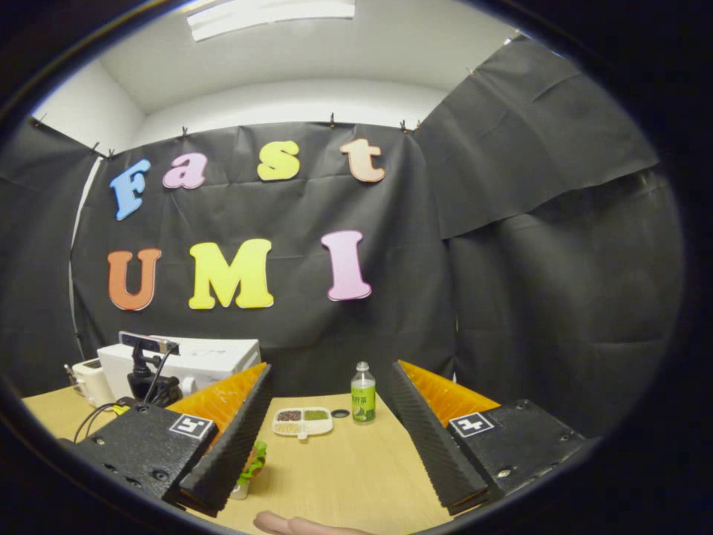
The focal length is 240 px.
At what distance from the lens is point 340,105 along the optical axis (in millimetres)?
1122

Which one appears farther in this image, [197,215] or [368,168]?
[368,168]

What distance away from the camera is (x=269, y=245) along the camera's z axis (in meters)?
0.89

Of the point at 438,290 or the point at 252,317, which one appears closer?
the point at 252,317

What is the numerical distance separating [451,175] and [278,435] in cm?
118.2

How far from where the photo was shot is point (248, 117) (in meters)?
0.99

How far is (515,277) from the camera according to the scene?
0.63 metres

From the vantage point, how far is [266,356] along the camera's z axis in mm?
787

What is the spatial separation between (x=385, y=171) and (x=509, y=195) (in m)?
0.59

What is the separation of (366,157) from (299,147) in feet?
1.06

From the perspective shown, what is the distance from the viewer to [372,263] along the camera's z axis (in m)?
0.93

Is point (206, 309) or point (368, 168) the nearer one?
point (206, 309)

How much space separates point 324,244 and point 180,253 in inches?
24.13

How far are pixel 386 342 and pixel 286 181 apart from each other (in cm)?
87.2

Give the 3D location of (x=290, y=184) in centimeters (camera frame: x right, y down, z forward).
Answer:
(-27.5, -41.1, 94.3)

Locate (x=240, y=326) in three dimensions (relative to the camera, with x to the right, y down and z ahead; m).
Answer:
(-0.435, 0.256, 0.796)

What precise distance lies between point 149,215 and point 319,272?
85.3 cm

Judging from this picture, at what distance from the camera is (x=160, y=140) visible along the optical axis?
0.78 metres

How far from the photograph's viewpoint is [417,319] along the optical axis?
90.5 cm

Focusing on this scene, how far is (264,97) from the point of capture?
3.502ft

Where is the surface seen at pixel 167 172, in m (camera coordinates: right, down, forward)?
(-0.912, -0.557, 0.805)
